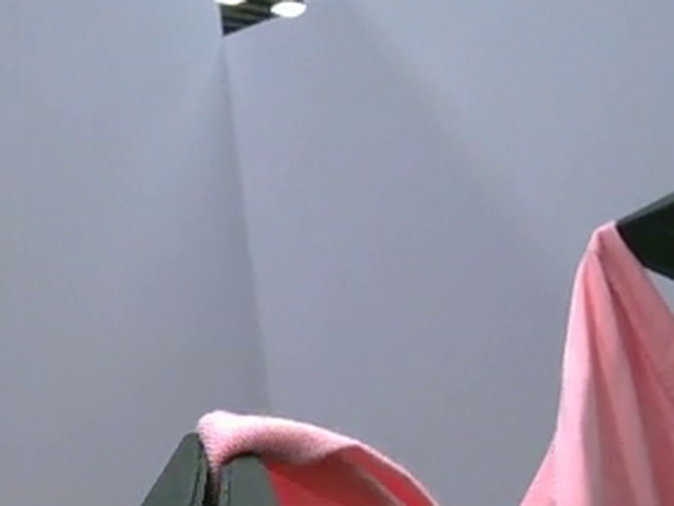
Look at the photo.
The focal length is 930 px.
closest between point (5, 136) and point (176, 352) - Point (5, 136).
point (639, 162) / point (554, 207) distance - 9 centimeters.
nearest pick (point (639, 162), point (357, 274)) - Point (639, 162).
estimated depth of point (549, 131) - 92 centimeters.
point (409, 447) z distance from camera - 102 centimeters.
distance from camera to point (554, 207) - 92 centimeters.
